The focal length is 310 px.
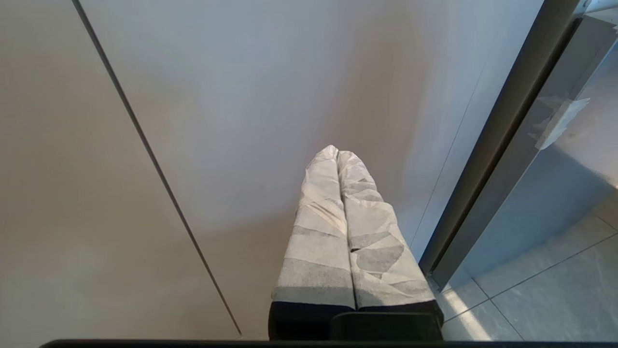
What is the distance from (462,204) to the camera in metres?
0.727

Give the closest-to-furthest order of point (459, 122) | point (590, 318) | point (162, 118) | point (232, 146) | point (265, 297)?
point (162, 118), point (232, 146), point (459, 122), point (265, 297), point (590, 318)

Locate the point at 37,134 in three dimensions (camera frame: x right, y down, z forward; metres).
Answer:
(-0.224, -0.033, 0.262)

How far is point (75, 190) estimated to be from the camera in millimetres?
310

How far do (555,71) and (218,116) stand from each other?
0.494 metres

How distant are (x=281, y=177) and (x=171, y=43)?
21.3cm

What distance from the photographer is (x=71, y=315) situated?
43.3cm

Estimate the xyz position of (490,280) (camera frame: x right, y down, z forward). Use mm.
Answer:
(564, 324, 969)

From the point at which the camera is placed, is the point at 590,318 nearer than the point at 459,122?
No

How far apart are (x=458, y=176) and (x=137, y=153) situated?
1.938 feet

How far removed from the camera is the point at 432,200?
678mm

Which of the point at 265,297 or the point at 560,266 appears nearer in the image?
the point at 265,297

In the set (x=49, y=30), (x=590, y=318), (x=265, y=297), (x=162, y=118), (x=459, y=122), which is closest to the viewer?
(x=49, y=30)

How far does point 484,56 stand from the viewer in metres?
0.438

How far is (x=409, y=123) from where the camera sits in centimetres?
46.5

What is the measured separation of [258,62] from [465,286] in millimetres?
951

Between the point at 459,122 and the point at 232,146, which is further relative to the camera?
the point at 459,122

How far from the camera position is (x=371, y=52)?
35.1 cm

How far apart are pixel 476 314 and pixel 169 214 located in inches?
35.69

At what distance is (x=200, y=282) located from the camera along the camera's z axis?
515mm

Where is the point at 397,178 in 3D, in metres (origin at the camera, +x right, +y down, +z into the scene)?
(0.156, 0.006, 0.553)

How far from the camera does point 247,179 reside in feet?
1.316

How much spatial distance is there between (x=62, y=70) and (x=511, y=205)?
74.2cm
